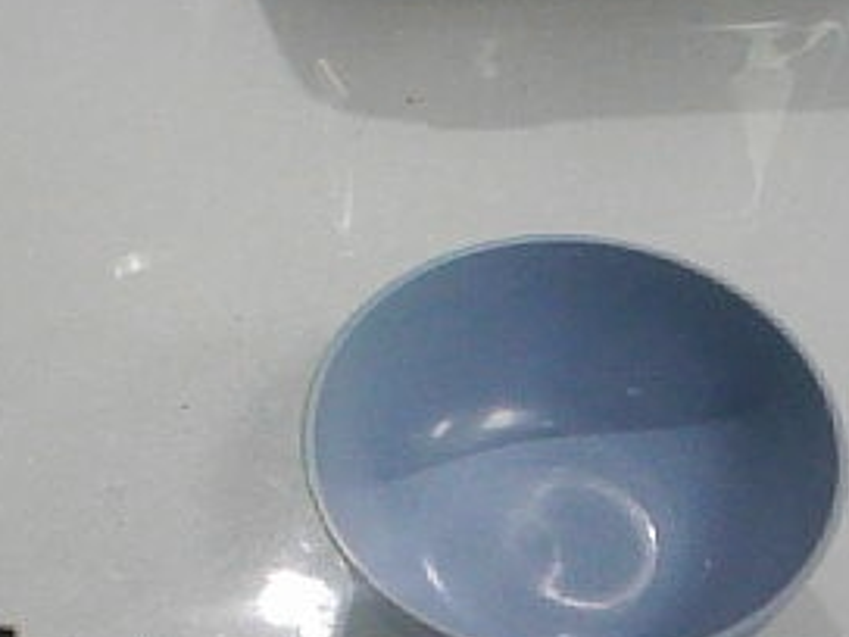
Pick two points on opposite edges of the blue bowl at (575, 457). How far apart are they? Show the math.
Actual span ≈ 13.2 cm
Edge pixels: (307, 455), (841, 455)
Apparent span = 841 − 307 = 534 px
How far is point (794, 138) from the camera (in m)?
0.52
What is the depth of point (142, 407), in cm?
45.9
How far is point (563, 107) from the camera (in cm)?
53.6
